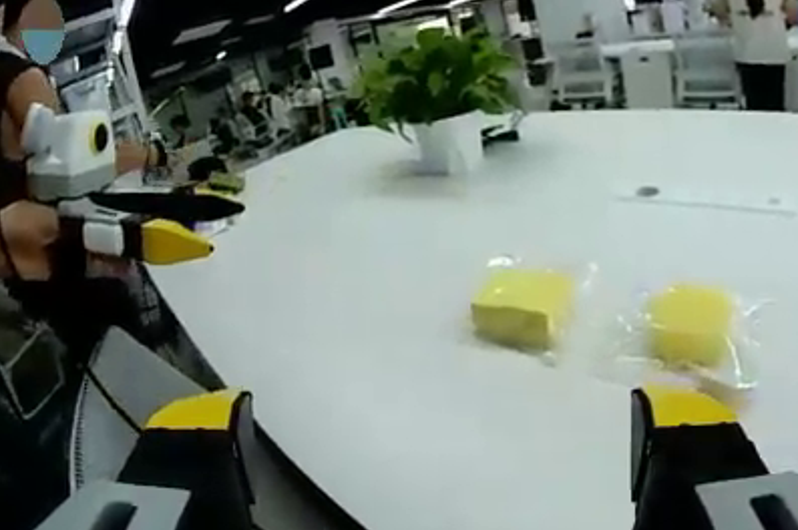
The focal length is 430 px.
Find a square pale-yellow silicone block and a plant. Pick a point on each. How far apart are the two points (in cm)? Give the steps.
Square pale-yellow silicone block: pixel (521, 308), depth ≈ 38.2 cm
Plant: pixel (441, 77), depth ≈ 80.6 cm
Difference in the image plane ≈ 36.0 cm
Depth difference = 80.6 - 38.2 = 42.4 cm
Straight-line distance = √(difference in the image plane² + depth difference²) = √(36.0² + 42.4²) = 55.6 cm
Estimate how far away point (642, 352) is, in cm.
33.5
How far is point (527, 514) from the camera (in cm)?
22.5
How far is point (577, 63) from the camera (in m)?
3.343
